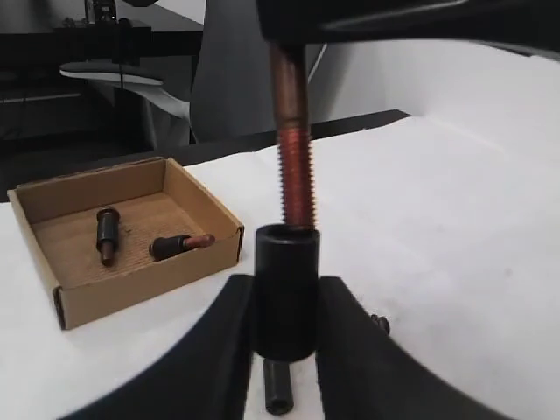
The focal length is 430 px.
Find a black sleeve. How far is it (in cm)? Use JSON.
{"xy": [284, 283], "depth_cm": 11.3}
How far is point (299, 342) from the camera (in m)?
0.114
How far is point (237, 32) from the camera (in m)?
1.042
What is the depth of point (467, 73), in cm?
75.0
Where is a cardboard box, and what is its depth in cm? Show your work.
Position in the image: (132, 290)
Edge pixels: (36, 260), (210, 193)
Span in pixels = √((210 - 36)² + (260 - 193)²) = 186 px
Actual span ≈ 15.7 cm
Distance from the camera = focal length · actual span / span in pixels = 430 · 15.7 / 186 = 36.3 cm
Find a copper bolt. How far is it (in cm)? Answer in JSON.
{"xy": [293, 167], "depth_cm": 11.8}
